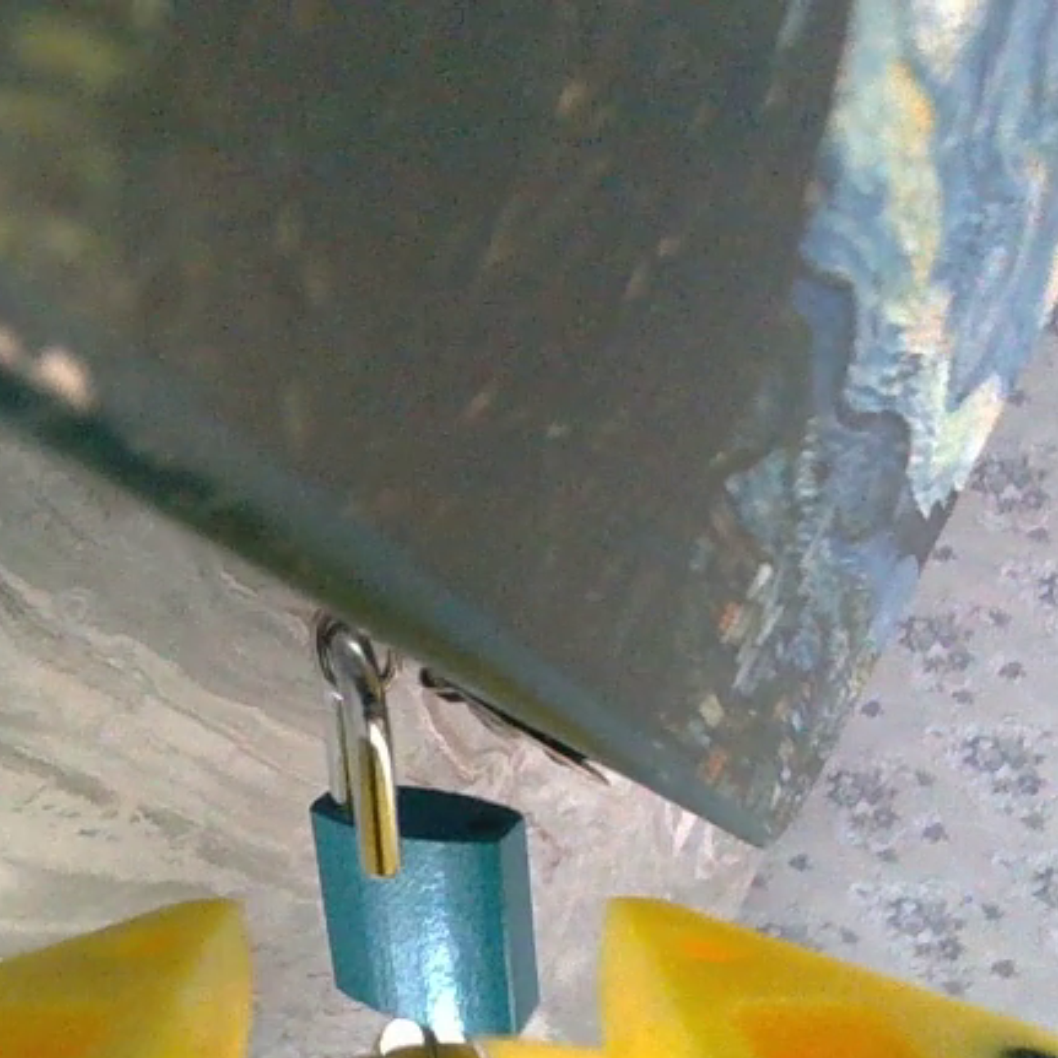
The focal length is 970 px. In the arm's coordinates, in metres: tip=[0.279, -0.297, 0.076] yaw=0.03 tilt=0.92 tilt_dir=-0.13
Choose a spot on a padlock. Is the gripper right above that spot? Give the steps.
Padlock: pixel (425, 872)
Where the gripper would land: (53, 708)
Error right in the picture ≈ 0.010 m
Error up in the picture ≈ -0.002 m
Picture right, in the arm's axes = (cos(yaw), sin(yaw)) = (cos(0.03), sin(0.03)) = (1.000, 0.030)
Picture up, in the arm's axes = (-sin(yaw), cos(yaw)) = (-0.030, 1.000)
Move = error right × picture right + error up × picture up = 0.010 × (1.000, 0.030) + (-0.002) × (-0.030, 1.000) = (0.010, -0.002) m
Target = tip + move = (0.279, -0.297) + (0.010, -0.002) = (0.289, -0.299) m
Distance to move = √(0.010² + (-0.002)²) = 0.010 m
Lined up (within 0.02 m)? 0.010 < 0.02, so yes
